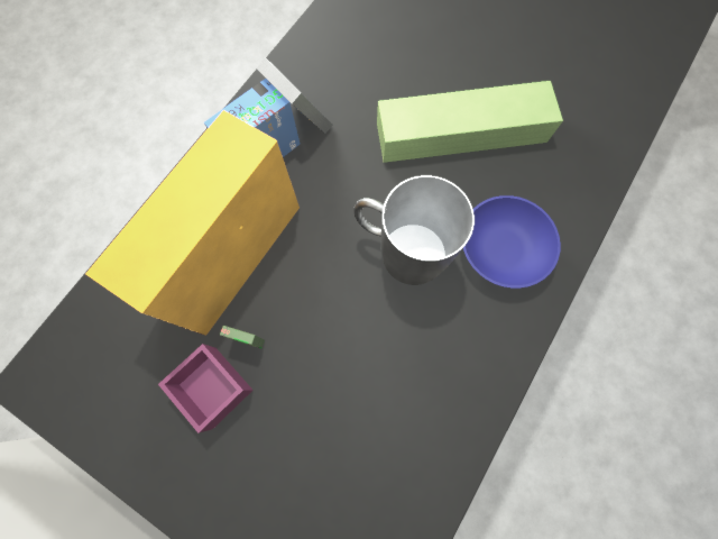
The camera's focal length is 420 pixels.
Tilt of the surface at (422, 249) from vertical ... 90°
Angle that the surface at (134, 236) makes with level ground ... 0°
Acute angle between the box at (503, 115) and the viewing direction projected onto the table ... 84°
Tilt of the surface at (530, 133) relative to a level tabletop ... 90°
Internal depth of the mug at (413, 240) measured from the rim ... 4.7 inches
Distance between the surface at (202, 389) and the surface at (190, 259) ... 7.4 inches
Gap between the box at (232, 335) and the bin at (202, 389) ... 0.8 inches
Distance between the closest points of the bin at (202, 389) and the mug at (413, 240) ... 8.5 inches
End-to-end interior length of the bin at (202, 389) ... 2.4 inches
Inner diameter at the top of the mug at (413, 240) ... 3.6 inches
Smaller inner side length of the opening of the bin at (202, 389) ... 2.1 inches
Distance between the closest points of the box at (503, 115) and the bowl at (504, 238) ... 3.4 inches
